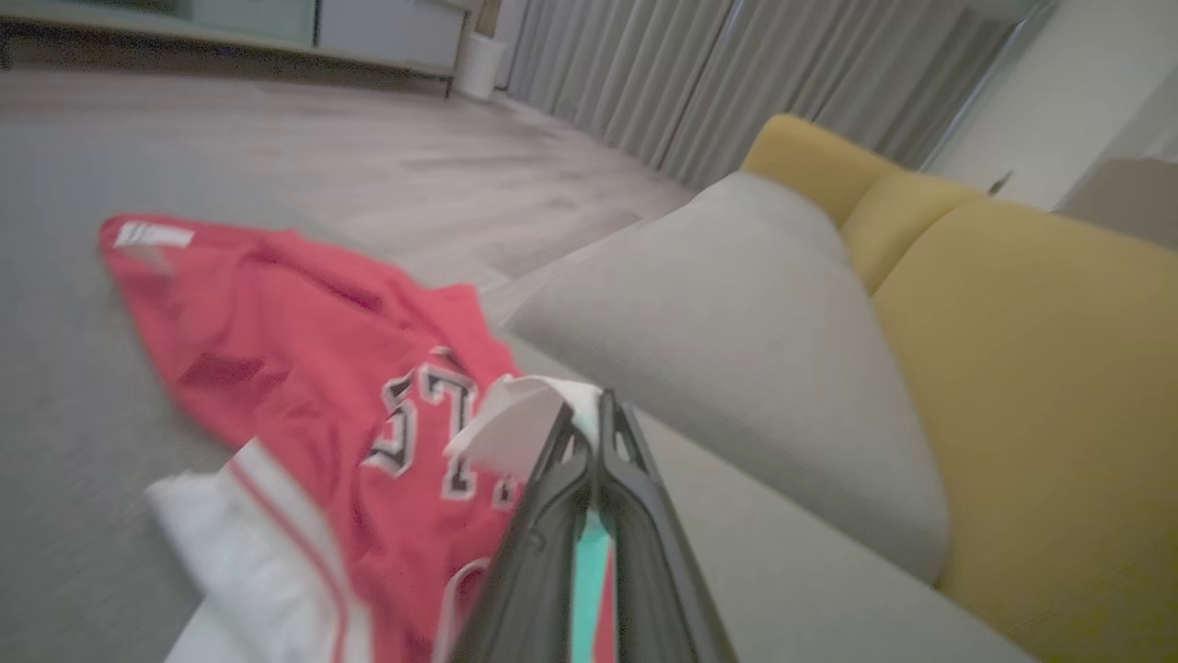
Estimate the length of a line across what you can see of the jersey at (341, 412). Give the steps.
True size: about 15.7 cm
Edge pixels: (238, 451), (508, 351)
Apparent size = sqrt((508 - 238)^2 + (451 - 351)^2) = 288 px
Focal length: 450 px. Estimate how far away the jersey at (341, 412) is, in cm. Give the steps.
Depth = focal length * true size / apparent size = 450 * 15.7 / 288 = 24.5 cm
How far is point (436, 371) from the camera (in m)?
0.234
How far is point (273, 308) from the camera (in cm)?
25.1
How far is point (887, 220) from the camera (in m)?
1.521
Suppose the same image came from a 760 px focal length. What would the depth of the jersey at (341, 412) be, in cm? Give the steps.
Depth = focal length * true size / apparent size = 760 * 15.7 / 288 = 41.4 cm
